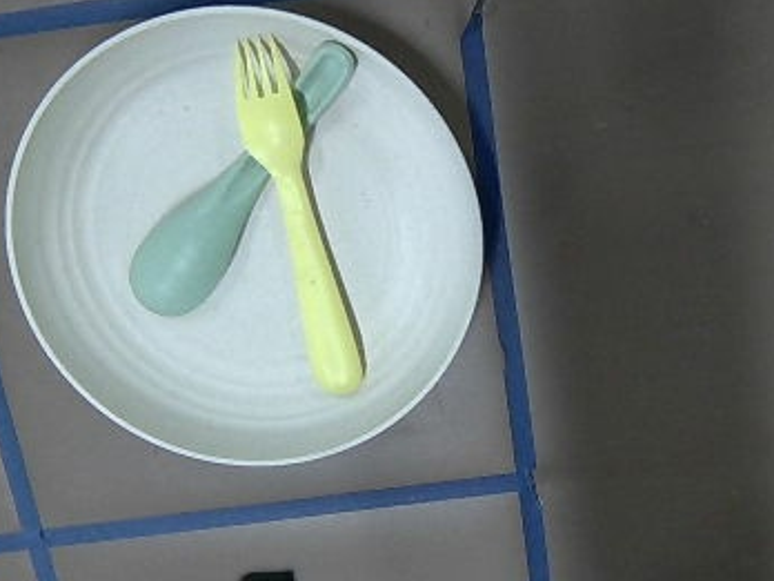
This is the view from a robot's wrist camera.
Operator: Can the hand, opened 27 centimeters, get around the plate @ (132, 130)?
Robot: yes
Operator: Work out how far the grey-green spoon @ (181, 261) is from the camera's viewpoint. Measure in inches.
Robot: Roughly 17.8 inches from the viewpoint.
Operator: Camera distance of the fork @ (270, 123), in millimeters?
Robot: 432 millimeters or so.
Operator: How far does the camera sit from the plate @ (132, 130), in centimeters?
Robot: 45.0 centimeters, roughly.
